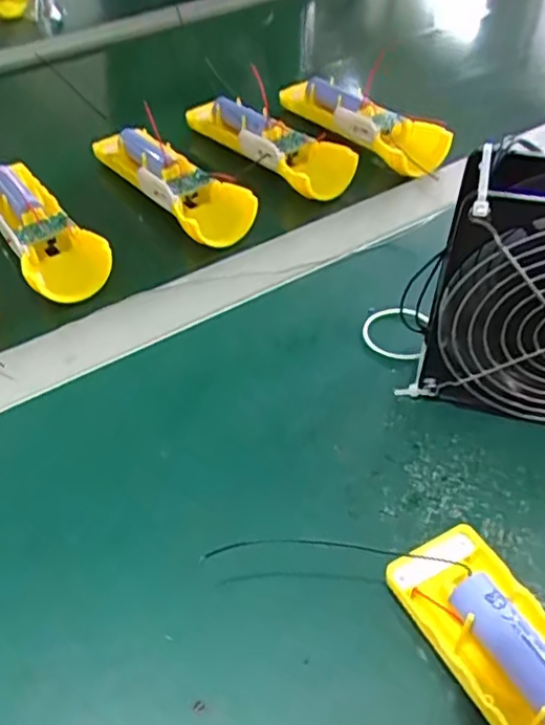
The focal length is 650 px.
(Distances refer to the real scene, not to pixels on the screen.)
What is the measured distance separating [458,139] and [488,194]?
2.973 feet

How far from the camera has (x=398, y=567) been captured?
0.864ft

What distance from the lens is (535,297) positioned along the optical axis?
27.2 centimetres

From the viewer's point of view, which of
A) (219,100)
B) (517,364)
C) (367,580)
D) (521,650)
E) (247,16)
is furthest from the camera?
(247,16)

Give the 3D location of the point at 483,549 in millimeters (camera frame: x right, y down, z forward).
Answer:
(87, 77, 266)

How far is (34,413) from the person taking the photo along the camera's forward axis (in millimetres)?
333

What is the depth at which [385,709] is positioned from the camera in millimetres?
253

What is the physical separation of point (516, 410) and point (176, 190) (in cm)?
26.3

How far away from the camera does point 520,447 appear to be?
320 millimetres

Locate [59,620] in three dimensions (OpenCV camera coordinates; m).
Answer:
(-0.088, 0.106, 0.264)

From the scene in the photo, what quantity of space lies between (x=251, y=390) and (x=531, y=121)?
76.1 cm

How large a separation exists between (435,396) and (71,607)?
0.655 feet

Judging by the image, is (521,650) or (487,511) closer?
(521,650)

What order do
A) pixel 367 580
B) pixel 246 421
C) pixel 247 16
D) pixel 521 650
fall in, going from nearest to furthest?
pixel 521 650 < pixel 367 580 < pixel 246 421 < pixel 247 16

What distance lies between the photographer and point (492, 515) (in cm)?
29.3

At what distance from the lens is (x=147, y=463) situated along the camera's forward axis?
31.7 centimetres

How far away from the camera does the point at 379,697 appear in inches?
10.08

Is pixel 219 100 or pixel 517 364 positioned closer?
pixel 517 364

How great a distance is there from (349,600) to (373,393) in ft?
0.37

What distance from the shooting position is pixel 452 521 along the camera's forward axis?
0.29 metres

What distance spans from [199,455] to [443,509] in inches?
4.73

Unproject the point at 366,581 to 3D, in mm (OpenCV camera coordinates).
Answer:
(40, 94, 276)

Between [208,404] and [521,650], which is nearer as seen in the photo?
[521,650]
